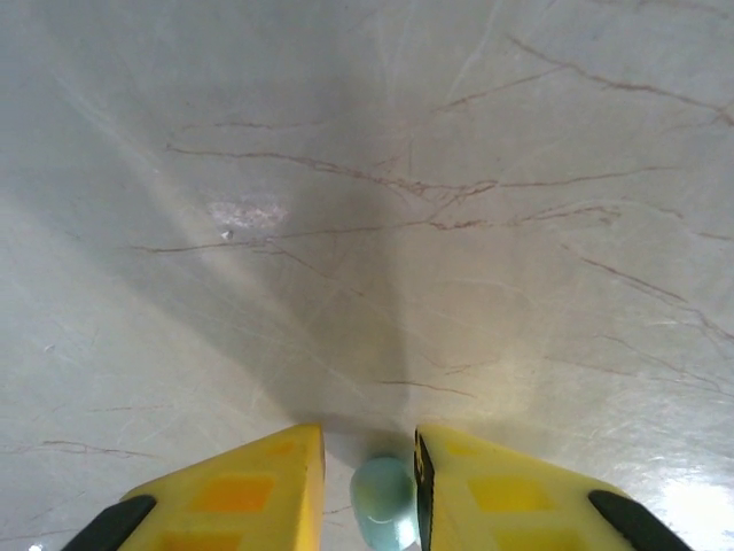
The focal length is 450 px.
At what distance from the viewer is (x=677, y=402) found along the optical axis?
0.080 meters

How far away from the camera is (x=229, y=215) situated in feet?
0.241

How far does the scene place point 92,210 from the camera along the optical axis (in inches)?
3.05

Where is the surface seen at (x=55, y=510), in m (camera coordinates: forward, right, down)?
(0.140, -0.096, 0.073)

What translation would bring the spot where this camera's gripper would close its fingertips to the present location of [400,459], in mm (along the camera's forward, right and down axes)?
(8, 7, 6)

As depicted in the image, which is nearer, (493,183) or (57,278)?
(493,183)

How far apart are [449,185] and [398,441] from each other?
0.058 metres

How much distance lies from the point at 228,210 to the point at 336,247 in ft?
0.061

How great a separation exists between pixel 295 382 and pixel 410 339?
27 millimetres

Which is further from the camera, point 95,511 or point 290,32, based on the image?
point 95,511

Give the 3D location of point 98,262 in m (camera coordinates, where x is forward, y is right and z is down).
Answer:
(0.083, -0.049, -0.003)

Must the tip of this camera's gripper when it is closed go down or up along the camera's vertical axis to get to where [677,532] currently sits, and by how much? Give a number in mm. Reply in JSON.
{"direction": "down", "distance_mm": 21}

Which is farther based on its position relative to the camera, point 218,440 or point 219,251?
point 218,440

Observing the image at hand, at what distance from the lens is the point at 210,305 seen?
3.33 inches

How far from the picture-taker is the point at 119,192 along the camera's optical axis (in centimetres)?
7.4

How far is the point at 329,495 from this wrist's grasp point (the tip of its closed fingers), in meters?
0.029

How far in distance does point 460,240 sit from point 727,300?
0.136 ft

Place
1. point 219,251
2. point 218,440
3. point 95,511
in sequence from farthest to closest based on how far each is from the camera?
point 95,511, point 218,440, point 219,251

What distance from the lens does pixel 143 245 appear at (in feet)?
0.261

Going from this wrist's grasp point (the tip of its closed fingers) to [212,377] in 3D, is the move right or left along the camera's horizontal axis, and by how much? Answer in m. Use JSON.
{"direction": "left", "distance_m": 0.033}

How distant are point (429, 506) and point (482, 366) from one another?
2.6 cm

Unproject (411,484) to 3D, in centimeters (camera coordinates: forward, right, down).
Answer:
(9.4, 1.0, 4.4)

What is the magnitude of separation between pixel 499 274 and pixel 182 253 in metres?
0.054

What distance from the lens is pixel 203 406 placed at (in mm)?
101

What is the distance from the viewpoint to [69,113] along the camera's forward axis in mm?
68

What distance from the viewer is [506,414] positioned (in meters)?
0.088

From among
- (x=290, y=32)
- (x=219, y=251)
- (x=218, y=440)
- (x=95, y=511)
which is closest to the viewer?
(x=290, y=32)
